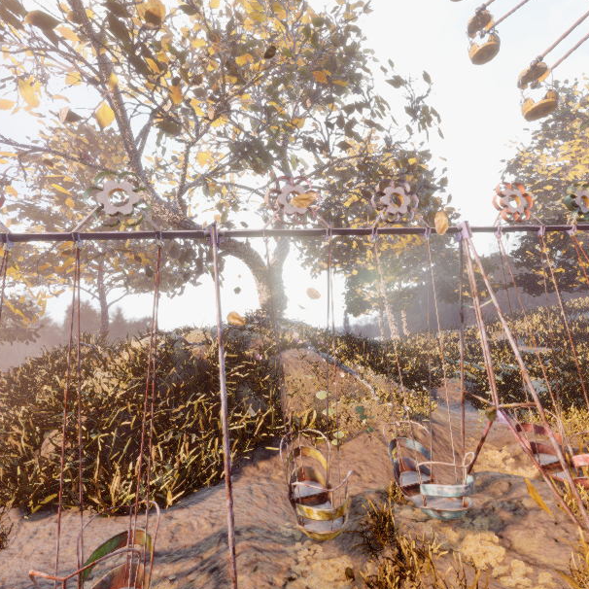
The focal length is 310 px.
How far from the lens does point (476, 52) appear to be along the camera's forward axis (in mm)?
19611

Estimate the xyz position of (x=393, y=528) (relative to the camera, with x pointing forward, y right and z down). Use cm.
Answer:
(609, 192, 453)

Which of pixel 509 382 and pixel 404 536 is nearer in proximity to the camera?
pixel 404 536

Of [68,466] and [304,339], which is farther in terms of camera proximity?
[304,339]

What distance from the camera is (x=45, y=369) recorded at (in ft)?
60.7

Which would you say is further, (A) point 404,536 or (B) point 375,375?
(B) point 375,375

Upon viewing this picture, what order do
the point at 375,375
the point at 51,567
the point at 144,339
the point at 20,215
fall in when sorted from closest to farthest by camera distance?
the point at 51,567 → the point at 375,375 → the point at 144,339 → the point at 20,215

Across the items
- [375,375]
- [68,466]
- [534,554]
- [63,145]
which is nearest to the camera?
[534,554]

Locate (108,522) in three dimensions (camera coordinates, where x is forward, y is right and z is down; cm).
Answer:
(750, -441, 540)

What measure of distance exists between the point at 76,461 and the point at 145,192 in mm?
13323

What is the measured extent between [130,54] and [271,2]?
237 inches

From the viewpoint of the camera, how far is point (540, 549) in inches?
215

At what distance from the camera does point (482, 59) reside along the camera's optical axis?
66.2 ft

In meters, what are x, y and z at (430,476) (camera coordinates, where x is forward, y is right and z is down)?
(7.52, 3.26, 4.38)

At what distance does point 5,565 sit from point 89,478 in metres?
1.90

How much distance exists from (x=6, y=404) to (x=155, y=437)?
12.4 m

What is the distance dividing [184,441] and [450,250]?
162ft

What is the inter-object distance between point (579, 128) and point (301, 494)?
232 feet

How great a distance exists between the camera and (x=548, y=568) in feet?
16.8

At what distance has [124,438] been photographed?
986 cm

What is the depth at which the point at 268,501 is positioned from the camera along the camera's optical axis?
27.1ft

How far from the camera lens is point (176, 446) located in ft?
32.8

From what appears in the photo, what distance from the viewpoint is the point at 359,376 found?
43.0 ft
